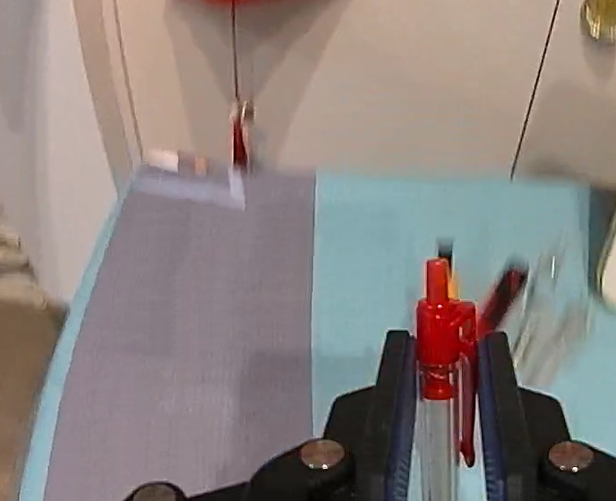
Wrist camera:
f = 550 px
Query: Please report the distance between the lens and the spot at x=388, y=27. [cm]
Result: It's about 57.6 cm away.
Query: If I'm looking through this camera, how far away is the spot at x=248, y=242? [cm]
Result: The spot at x=248, y=242 sits about 42.2 cm away.
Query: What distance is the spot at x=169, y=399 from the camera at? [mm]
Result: Depth: 333 mm.
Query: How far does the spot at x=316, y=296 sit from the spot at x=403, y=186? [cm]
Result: Around 13.9 cm.
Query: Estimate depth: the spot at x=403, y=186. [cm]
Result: Close to 46.4 cm.
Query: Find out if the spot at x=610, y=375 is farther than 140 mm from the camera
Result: Yes.
